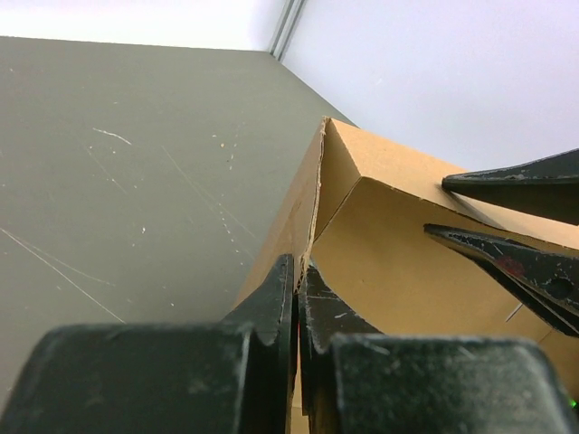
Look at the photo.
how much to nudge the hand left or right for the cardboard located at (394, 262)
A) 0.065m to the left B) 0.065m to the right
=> B)
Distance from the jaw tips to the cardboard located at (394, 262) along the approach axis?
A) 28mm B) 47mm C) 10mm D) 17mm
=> B)
